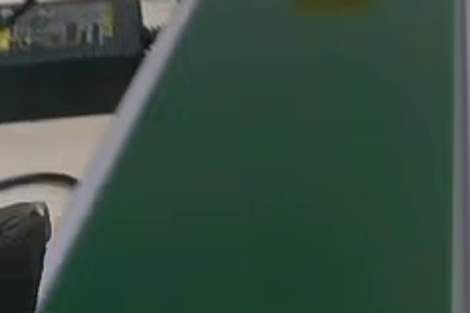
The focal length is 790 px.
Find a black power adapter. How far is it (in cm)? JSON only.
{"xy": [68, 58], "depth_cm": 33.5}
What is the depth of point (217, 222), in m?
0.183
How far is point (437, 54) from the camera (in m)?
0.236
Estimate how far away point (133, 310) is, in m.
0.164
